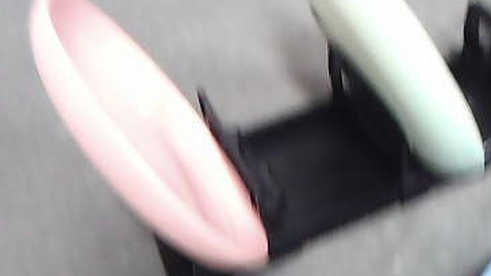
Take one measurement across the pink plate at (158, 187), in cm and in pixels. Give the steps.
Real size: about 18.5 cm
Edge pixels: (32, 3), (252, 267)
Size in pixels = sqrt((252 - 32)^2 + (267 - 3)^2) = 344 px
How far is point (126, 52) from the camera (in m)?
0.40
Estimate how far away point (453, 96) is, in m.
0.33
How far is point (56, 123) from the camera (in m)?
0.52
